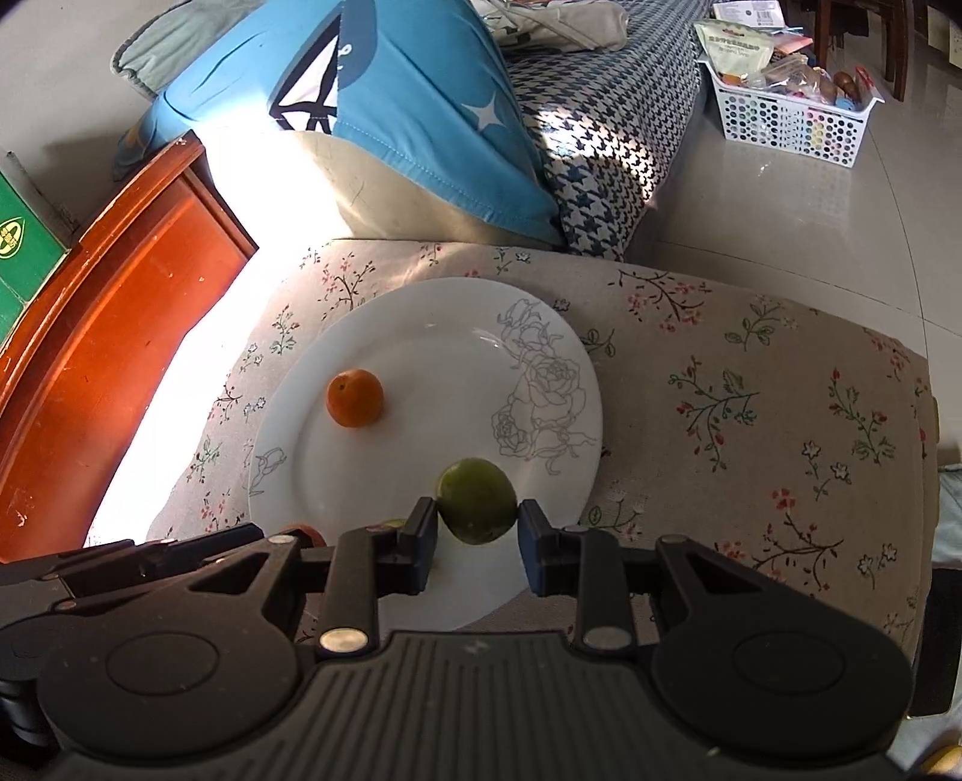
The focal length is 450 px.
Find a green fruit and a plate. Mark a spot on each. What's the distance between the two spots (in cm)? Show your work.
Green fruit: at (477, 500), depth ≈ 14.3 cm
Plate: at (421, 337), depth ≈ 26.1 cm
Gap across the image ≈ 7.7 cm
Depth gap = 26.1 - 14.3 = 11.8 cm
Distance = sqrt(gap across the image^2 + depth gap^2) = sqrt(7.7^2 + 11.8^2) = 14.1 cm
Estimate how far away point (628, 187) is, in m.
0.447
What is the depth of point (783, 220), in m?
0.655
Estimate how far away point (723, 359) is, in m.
0.196
